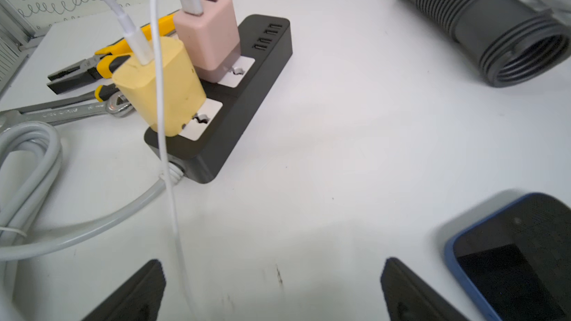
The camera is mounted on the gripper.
In the pointing direction, the distance still to close between the jaws and the black power strip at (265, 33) is 17 cm.
In its own frame, the gripper should go toward the black power strip by 1 cm left and 7 cm up.
Straight-line range from the fingertips to the blue phone: 13 cm.
